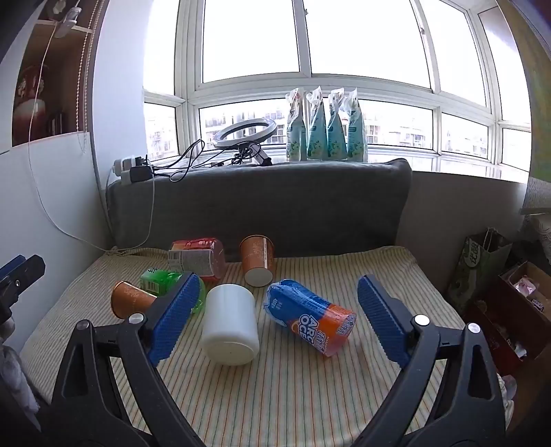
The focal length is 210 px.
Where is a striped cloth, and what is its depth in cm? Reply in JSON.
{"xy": [293, 396], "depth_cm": 17.7}
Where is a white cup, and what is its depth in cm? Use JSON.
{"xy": [230, 331], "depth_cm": 20.9}
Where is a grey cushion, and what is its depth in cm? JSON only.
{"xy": [314, 208], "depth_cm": 47.0}
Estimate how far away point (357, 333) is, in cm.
25.4
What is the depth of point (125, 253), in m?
0.510
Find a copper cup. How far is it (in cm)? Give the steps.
Location: (255, 249)
Edges: (241, 261), (273, 260)
Apparent size = √((273 − 241)² + (261 − 260)²) = 32 px
Physical size ≈ 5.8 cm
Distance = focal length × physical size / apparent size = 210 × 5.8 / 32 = 38.1 cm
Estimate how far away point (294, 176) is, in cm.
45.3
